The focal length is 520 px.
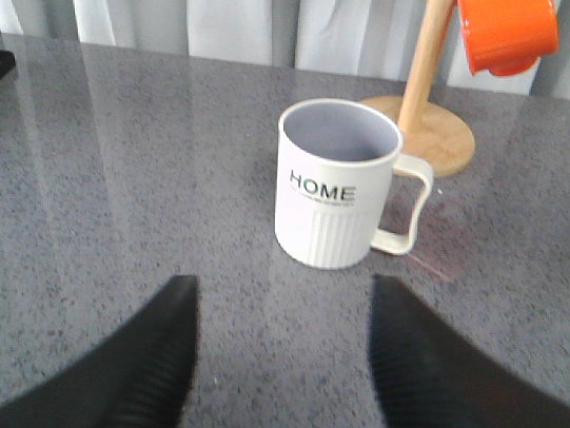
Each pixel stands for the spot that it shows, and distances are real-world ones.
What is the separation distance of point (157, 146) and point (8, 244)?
6.17 inches

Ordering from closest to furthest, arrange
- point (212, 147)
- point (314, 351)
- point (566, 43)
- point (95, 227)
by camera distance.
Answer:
point (314, 351) < point (95, 227) < point (212, 147) < point (566, 43)

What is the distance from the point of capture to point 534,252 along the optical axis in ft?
1.359

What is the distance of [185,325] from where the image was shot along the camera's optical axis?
11.0 centimetres

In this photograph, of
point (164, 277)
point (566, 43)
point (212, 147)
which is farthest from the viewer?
point (566, 43)

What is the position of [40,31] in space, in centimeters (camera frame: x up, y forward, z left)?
(23.1, 64.9, 30.9)

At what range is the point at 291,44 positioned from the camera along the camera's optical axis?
24.85 inches

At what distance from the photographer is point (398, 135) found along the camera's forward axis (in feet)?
1.135

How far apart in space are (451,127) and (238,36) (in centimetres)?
27.0

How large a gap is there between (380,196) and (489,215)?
0.472 feet

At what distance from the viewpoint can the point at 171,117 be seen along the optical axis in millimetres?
521

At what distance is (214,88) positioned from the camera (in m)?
0.574

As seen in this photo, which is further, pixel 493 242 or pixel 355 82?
pixel 355 82

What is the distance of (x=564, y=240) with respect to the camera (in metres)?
0.428

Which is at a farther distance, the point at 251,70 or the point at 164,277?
the point at 251,70

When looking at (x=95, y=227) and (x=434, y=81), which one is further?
(x=434, y=81)

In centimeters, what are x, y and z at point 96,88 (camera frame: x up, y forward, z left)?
(13.5, 55.2, 20.2)

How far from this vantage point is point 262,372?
31.7 cm

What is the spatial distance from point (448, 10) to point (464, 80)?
201 millimetres

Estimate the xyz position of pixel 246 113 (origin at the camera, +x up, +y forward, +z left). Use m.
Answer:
(0.106, 0.539, 0.041)

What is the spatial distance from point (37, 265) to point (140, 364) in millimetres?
315

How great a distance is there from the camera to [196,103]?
544mm

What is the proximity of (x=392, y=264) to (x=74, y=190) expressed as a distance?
262 millimetres
